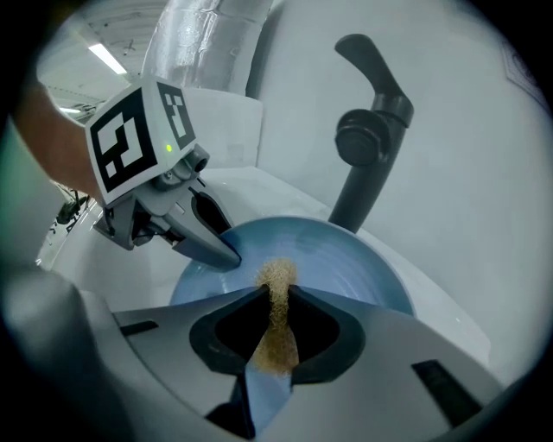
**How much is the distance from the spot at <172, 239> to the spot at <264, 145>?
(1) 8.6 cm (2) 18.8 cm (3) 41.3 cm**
(3)

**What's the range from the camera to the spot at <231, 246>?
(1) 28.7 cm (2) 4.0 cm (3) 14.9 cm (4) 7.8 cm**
(3)

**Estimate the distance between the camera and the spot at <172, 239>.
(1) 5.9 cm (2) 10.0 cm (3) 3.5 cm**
(2)

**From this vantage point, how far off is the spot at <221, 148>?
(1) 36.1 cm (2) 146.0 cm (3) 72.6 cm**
(1)

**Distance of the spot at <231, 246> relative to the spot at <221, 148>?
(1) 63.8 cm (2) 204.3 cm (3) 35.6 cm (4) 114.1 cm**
(3)

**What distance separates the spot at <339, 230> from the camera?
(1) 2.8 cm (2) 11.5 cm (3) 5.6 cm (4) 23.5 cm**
(2)

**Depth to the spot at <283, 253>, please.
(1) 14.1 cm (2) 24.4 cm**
(1)

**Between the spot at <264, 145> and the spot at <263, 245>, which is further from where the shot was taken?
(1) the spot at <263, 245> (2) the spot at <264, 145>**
(2)

